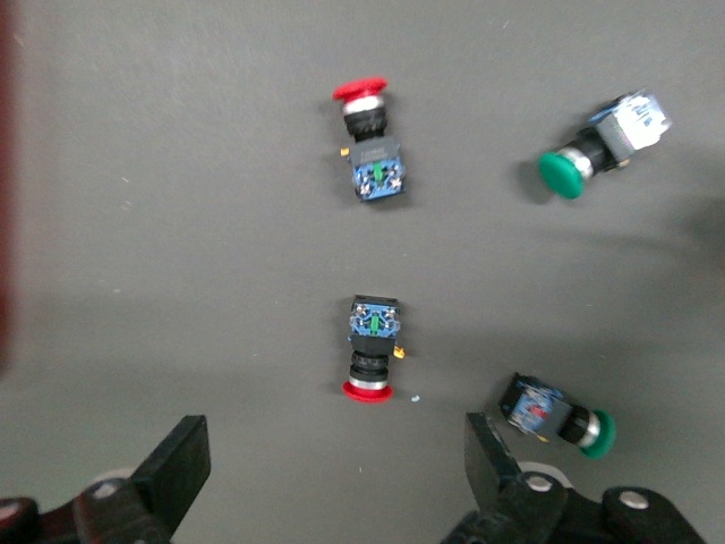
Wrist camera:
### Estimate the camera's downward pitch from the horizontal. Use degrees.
80

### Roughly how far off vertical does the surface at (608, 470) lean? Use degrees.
90

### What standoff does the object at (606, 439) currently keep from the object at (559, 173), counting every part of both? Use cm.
17.0

